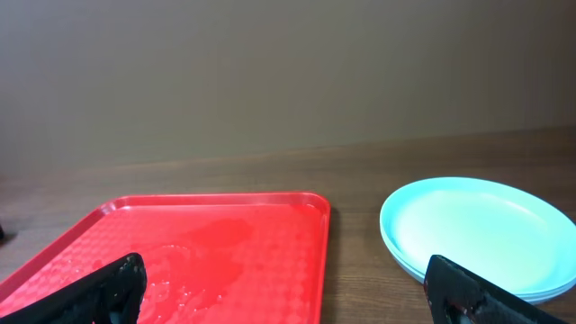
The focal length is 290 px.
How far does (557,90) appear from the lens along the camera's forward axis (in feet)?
1.66

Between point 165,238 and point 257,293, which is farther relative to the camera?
point 165,238

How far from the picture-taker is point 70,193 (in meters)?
0.63

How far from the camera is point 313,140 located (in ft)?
2.02

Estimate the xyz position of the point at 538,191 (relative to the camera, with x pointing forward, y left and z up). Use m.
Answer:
(0.390, -0.342, -0.041)

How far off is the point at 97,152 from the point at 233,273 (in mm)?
565

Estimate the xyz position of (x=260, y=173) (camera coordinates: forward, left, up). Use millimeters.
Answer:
(565, 48, -24)

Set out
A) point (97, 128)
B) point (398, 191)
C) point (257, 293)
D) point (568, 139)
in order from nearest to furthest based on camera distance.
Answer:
point (257, 293), point (398, 191), point (568, 139), point (97, 128)

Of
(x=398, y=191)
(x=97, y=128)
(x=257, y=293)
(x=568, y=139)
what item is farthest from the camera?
(x=97, y=128)

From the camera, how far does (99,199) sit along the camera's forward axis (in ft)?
1.88

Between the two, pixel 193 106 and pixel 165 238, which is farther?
pixel 193 106

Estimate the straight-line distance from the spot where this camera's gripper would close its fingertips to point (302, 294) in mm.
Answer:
233

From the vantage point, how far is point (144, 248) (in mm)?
409

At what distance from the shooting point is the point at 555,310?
248mm

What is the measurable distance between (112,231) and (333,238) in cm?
34.6

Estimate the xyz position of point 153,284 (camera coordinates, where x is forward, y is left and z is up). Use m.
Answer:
(0.346, 0.157, -0.148)

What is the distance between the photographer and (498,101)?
0.53 meters

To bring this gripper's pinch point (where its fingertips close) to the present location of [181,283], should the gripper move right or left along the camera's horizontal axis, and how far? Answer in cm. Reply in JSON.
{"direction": "left", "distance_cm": 12.2}

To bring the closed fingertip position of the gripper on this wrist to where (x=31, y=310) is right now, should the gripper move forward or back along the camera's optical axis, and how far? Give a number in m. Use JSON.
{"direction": "back", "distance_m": 0.036}

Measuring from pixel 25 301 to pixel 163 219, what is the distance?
0.18m

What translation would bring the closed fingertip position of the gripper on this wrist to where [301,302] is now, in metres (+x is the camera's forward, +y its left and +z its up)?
(0.199, -0.016, -0.108)

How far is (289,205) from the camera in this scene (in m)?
0.45

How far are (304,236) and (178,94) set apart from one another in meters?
0.41

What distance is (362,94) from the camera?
1.832 feet

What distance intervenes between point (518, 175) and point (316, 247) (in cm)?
32.9

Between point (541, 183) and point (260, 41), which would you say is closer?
point (541, 183)

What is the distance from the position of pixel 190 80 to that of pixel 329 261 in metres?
0.45
